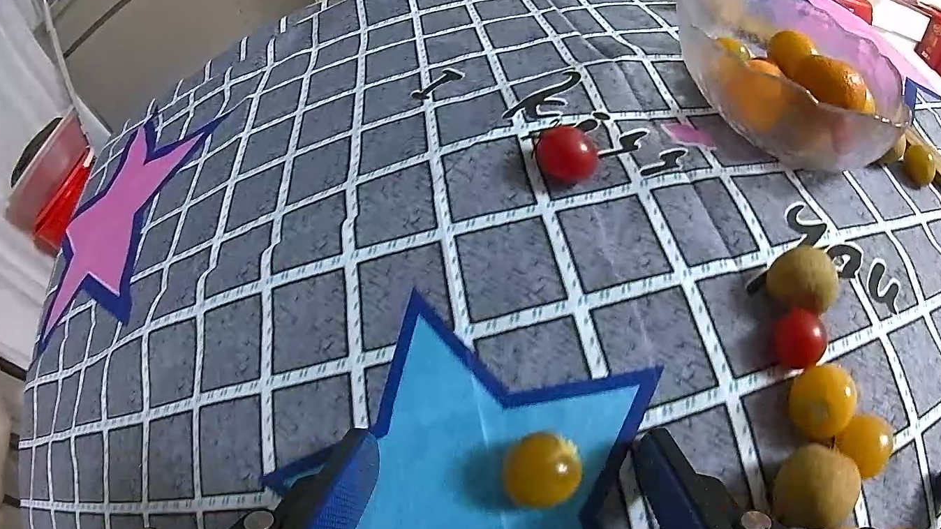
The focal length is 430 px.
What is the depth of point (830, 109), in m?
0.109
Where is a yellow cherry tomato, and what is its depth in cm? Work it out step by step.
Position in the image: (542, 469)
Edges: (501, 470), (582, 470)
Apparent size = 582 - 501 = 81 px
Physical size: about 2.1 cm
Distance from the camera = focal length * physical size / apparent size = 430 * 2.1 / 81 = 11.1 cm
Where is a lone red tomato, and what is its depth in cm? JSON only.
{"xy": [567, 155], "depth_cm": 15.1}
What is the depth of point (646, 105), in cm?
17.9
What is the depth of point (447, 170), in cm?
17.2
